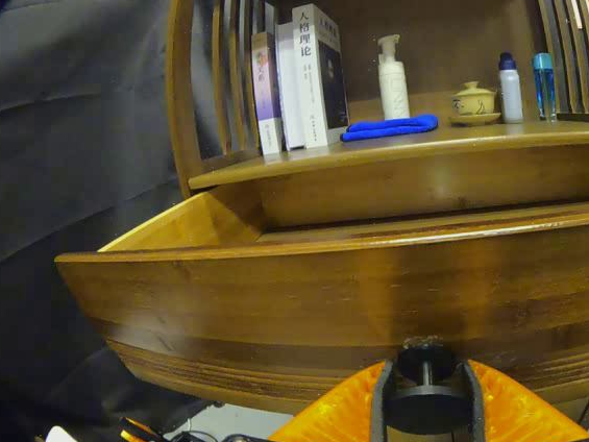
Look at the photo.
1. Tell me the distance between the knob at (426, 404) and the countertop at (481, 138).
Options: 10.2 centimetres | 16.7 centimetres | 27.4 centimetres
27.4 centimetres
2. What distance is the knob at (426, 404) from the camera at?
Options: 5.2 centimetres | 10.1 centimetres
10.1 centimetres
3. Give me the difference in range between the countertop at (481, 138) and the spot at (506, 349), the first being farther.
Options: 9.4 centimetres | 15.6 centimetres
15.6 centimetres
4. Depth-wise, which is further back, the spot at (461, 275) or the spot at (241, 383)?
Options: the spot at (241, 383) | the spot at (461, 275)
the spot at (241, 383)
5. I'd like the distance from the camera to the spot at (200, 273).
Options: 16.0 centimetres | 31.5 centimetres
16.0 centimetres
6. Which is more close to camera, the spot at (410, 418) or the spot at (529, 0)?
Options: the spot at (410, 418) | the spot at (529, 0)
the spot at (410, 418)
